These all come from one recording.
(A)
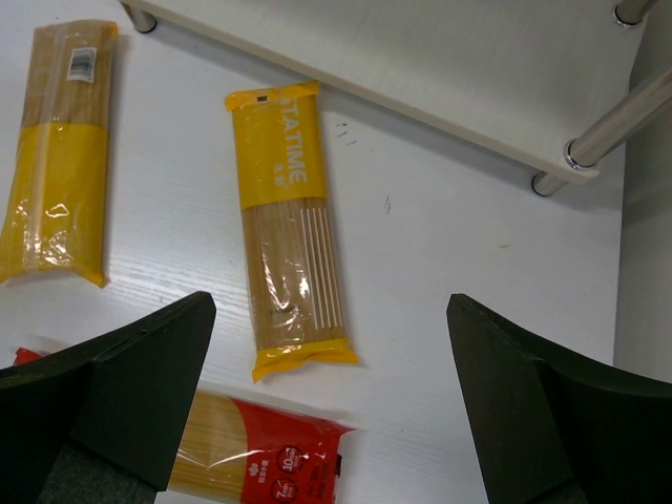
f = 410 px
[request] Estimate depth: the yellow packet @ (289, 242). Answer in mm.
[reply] Roughly 371 mm
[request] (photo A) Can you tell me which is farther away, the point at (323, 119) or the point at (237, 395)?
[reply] The point at (323, 119)
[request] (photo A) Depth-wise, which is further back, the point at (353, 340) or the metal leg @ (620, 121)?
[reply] The point at (353, 340)
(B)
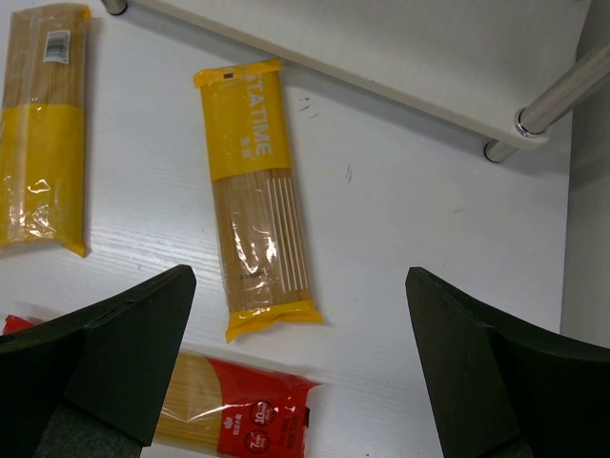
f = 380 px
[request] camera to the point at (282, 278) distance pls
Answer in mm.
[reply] Roughly 346 mm
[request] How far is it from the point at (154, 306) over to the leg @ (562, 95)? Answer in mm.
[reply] Roughly 318 mm
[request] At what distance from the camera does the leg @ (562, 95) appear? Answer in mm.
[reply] Roughly 283 mm
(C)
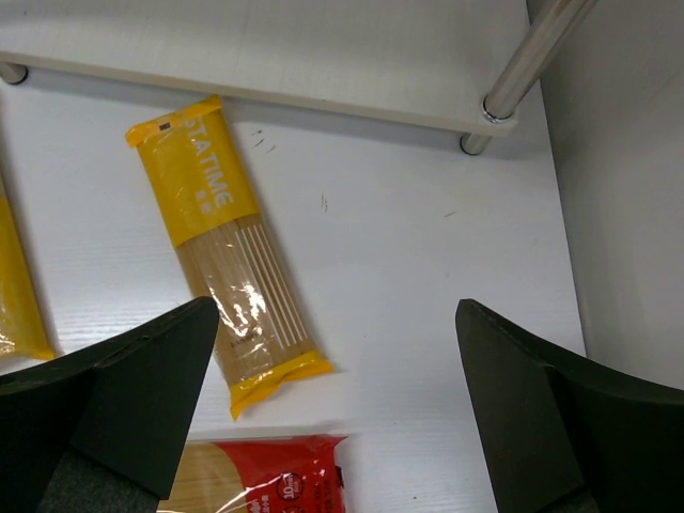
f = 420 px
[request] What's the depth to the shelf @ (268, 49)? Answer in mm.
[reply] Roughly 358 mm
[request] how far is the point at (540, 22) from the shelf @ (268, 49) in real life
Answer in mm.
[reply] Roughly 216 mm
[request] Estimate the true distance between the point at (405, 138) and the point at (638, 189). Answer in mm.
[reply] Roughly 210 mm
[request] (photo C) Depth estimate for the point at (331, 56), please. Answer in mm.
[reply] Roughly 358 mm
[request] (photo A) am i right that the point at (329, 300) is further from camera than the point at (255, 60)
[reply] No
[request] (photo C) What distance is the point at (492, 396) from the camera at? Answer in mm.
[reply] Roughly 112 mm
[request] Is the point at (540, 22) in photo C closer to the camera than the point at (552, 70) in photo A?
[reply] Yes
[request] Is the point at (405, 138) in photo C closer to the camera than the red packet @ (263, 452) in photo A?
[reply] No
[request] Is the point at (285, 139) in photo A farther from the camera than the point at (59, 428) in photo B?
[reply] Yes
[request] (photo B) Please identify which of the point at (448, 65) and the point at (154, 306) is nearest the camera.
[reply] The point at (154, 306)
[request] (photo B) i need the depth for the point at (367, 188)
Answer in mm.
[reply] Roughly 392 mm
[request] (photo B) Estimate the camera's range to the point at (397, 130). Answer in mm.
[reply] Roughly 406 mm
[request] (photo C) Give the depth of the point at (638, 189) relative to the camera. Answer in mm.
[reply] Roughly 351 mm
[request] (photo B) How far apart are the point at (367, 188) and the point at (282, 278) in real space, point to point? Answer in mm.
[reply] Roughly 130 mm
